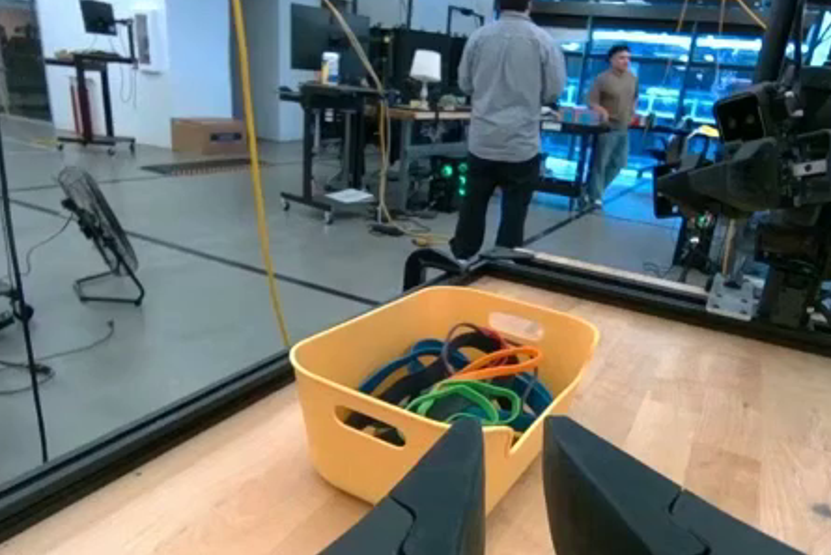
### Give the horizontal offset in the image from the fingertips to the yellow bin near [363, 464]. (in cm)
left 6.0

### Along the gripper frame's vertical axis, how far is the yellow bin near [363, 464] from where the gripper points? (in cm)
down 12.6

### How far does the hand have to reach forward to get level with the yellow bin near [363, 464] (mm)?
188

